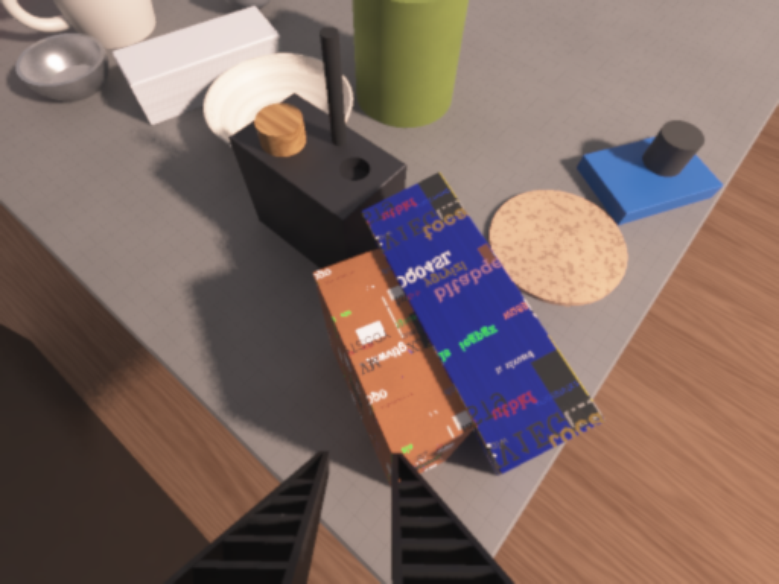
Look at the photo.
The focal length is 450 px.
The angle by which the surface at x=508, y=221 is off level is 0 degrees.
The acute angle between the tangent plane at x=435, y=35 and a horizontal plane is 90 degrees.
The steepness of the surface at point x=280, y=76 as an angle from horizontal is 45 degrees.
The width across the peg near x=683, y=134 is 28 mm.
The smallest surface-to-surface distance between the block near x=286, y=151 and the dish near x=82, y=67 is 178 mm.
